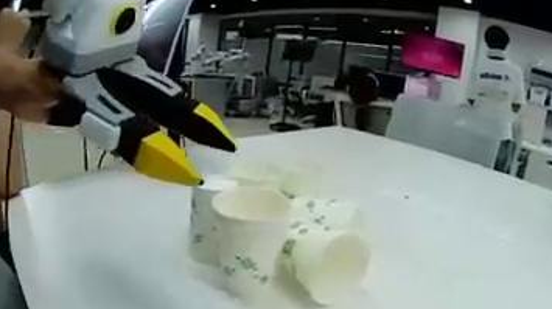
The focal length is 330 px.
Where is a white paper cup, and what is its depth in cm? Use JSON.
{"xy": [328, 260], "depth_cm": 29.8}
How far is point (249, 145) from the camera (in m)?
0.857
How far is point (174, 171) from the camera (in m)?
0.197
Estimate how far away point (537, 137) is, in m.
2.466
